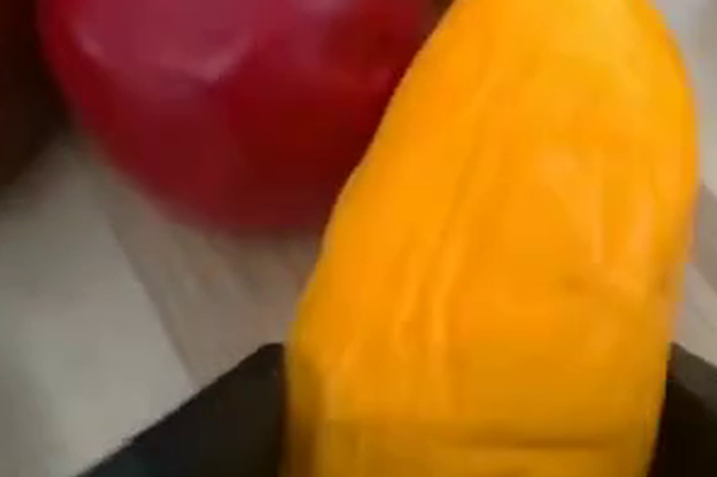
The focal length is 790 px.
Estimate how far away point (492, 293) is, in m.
0.088
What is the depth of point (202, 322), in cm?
14.6
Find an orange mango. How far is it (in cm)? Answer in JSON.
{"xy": [497, 305], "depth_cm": 8.8}
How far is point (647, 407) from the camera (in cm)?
9.0
